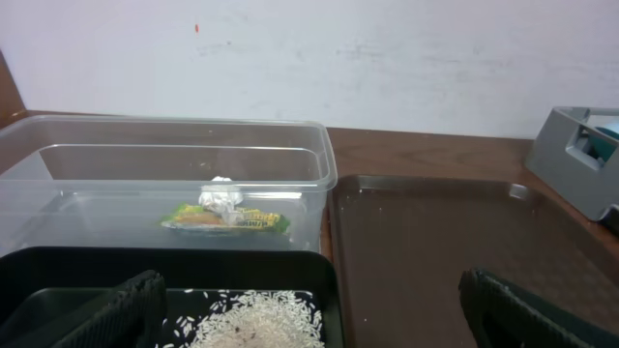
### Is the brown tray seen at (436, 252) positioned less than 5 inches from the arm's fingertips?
no

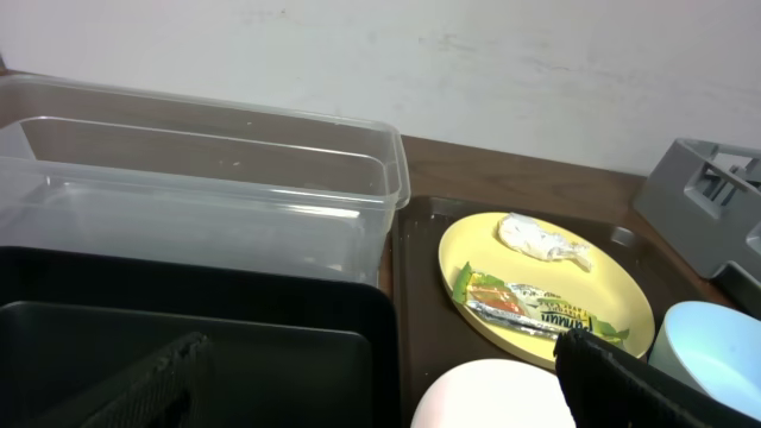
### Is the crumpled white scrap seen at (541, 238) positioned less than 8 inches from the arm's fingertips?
no

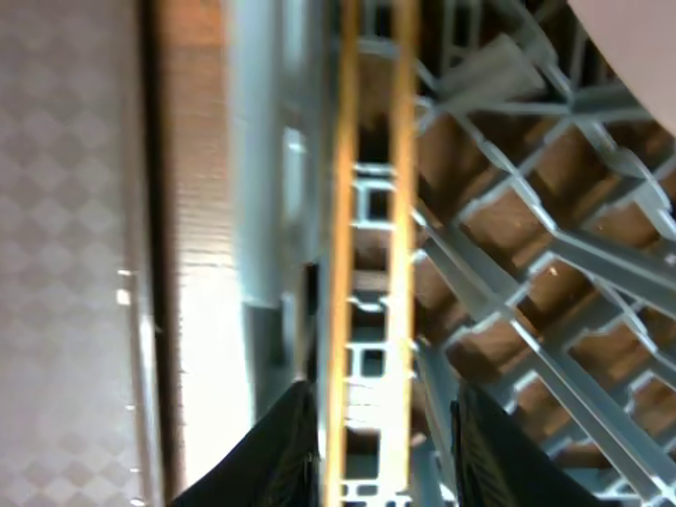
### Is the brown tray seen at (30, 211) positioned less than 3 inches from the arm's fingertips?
no

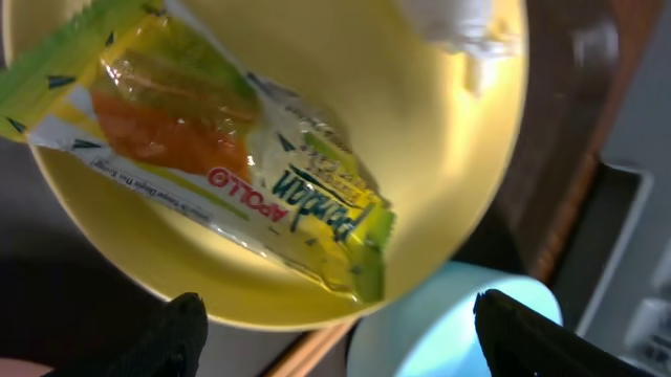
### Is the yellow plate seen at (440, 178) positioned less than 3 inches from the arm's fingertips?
no

